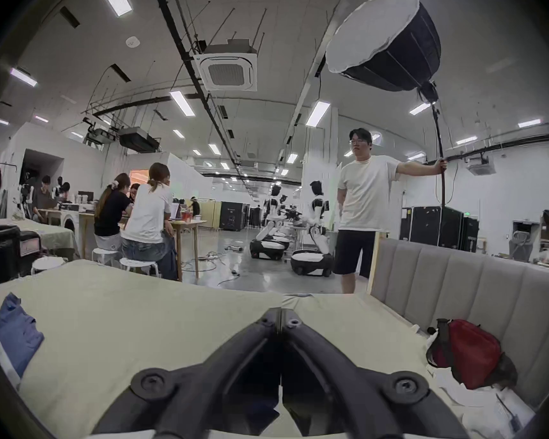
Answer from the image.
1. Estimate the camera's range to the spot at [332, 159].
The z-distance from the camera to the spot at [332, 159] is 224.2 inches.
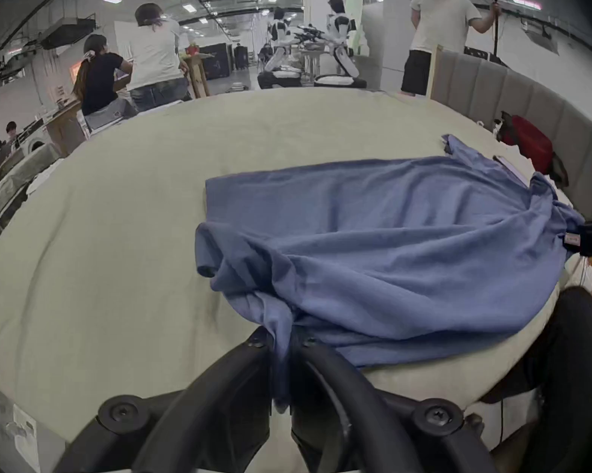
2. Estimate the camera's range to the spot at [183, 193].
The z-distance from the camera to the spot at [183, 193] is 10.1 inches.
